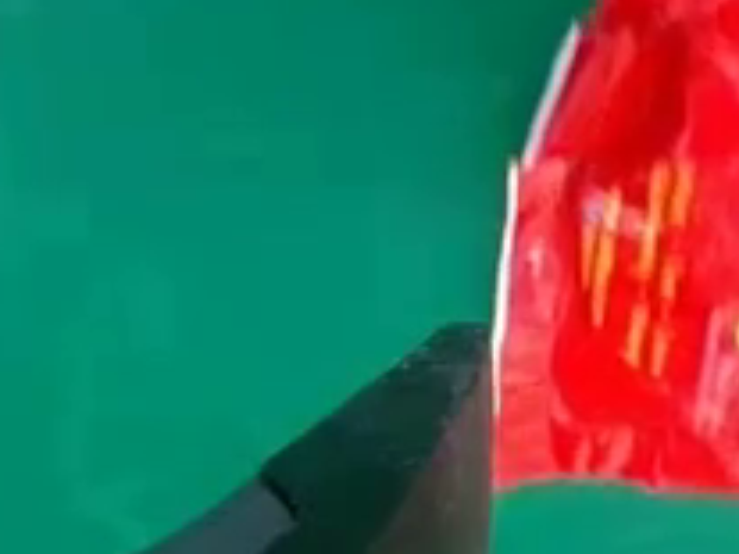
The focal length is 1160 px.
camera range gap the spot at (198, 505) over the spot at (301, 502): 5 inches.
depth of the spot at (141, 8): 6 inches.
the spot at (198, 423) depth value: 7 inches.
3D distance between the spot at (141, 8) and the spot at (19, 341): 2 inches.
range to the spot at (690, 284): 6 inches.
